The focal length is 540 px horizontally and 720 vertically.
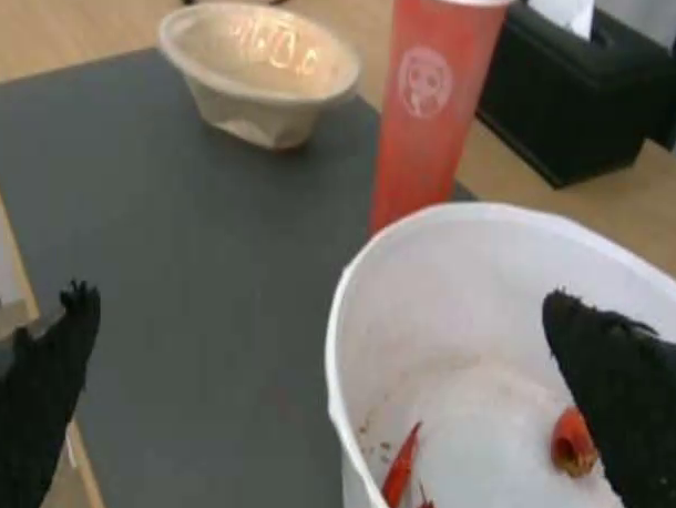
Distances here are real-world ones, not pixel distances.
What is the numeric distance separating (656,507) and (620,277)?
28.4 cm

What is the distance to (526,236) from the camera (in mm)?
367

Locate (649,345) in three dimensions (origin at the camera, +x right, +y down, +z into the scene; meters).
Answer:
(0.053, 0.012, 0.098)

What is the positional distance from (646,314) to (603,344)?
0.28 m

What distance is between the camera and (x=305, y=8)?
825 mm

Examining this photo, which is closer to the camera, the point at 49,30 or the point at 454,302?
the point at 454,302

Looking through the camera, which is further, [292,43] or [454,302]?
[292,43]

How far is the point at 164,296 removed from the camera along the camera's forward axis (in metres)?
0.40

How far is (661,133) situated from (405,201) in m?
0.55

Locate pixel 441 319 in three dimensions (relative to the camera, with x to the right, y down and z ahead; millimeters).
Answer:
(70, 35, 380)

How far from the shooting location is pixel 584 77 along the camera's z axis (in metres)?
0.54

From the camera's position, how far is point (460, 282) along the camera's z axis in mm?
375

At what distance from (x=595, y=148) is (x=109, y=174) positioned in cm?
48.6

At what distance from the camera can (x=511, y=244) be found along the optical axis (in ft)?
1.21

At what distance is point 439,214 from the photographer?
35.5cm

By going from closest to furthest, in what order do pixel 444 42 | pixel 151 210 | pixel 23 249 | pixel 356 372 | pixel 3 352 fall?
pixel 3 352 < pixel 356 372 < pixel 444 42 < pixel 23 249 < pixel 151 210

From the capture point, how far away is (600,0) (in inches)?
29.73

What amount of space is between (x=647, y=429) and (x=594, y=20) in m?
0.61

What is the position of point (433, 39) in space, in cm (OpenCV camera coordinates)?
(6.2, -10.6, 37.4)

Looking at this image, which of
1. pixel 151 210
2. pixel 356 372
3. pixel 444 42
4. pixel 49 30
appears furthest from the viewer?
pixel 49 30

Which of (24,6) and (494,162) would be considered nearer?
(494,162)

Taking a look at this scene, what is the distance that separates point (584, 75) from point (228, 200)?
34.6 centimetres

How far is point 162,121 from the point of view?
1.847 ft
